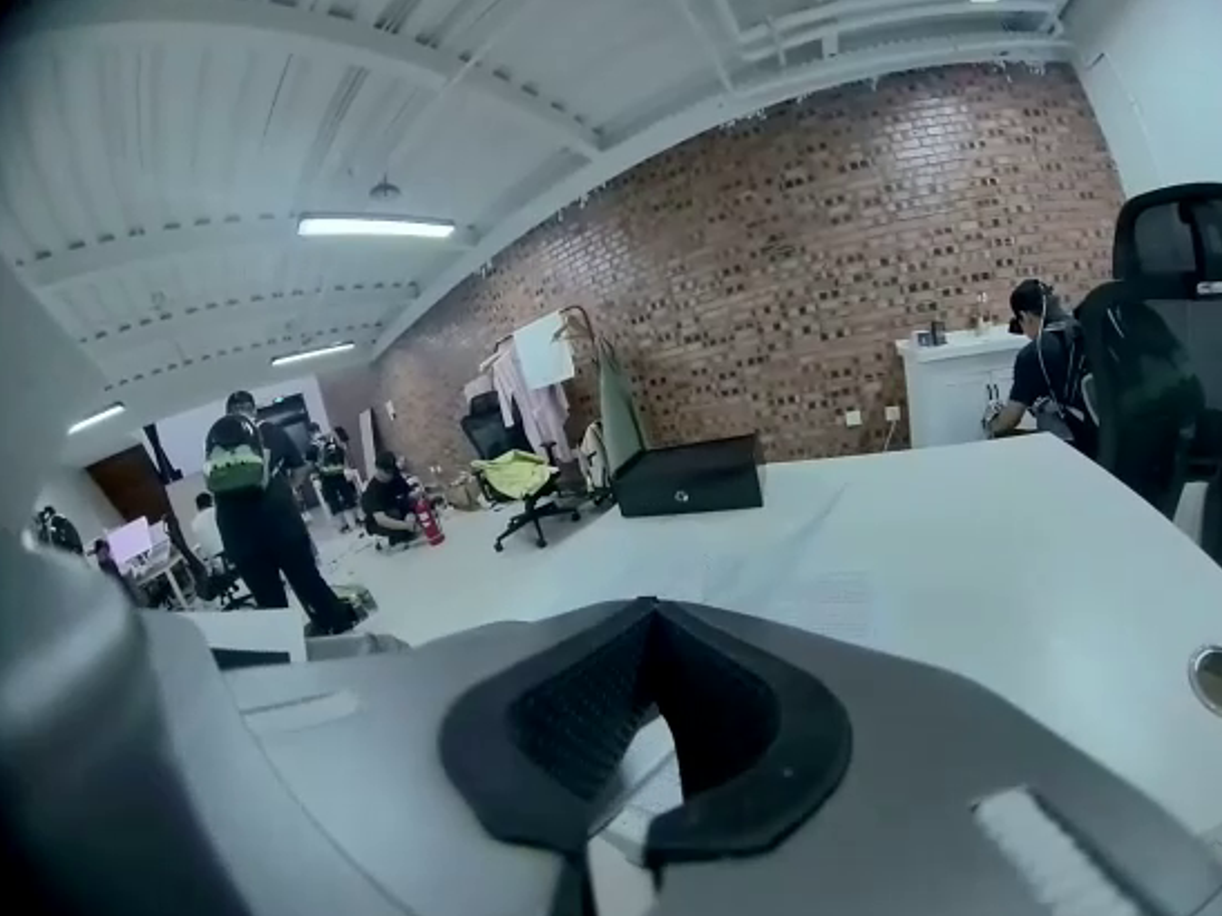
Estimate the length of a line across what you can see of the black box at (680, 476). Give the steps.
Real size ≈ 23.4 cm
Edge pixels: (612, 483), (757, 470)
Size in pixels = √((757 - 612)² + (483 - 470)²) = 146 px
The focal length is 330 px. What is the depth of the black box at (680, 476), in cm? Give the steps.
Distance = focal length · real size / size in pixels = 330 · 23.4 / 146 = 52.9 cm
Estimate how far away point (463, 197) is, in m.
2.333
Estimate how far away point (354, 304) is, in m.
3.136
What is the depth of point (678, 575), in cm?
37.4
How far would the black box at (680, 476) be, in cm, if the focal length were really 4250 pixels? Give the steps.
Distance = focal length · real size / size in pixels = 4250 · 23.4 / 146 = 681.2 cm
